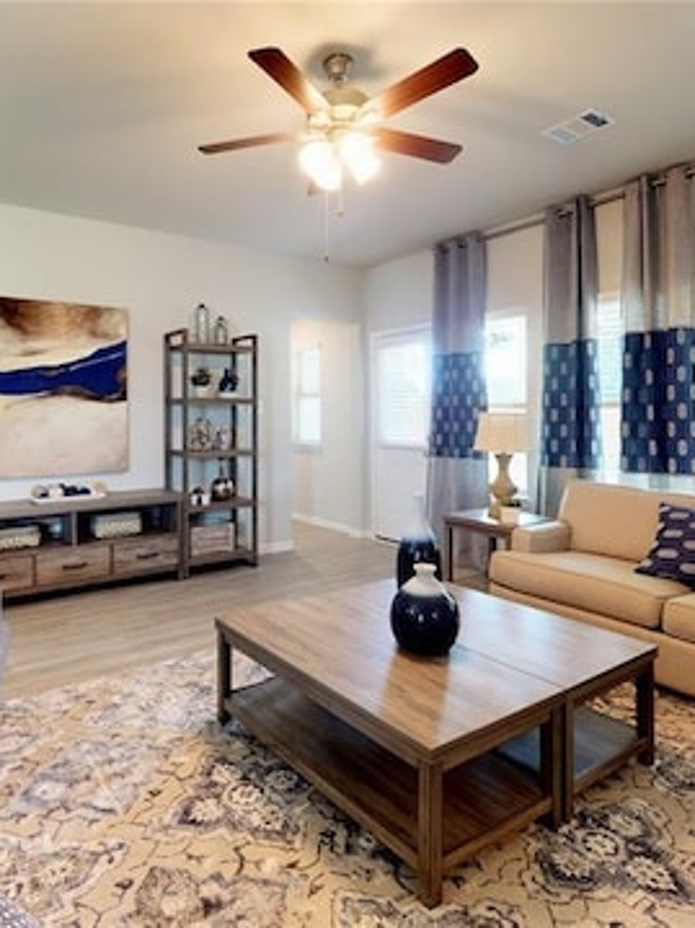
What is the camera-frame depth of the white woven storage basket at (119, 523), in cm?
460.5
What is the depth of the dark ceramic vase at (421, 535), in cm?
252.5
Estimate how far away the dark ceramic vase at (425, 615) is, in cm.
208.2
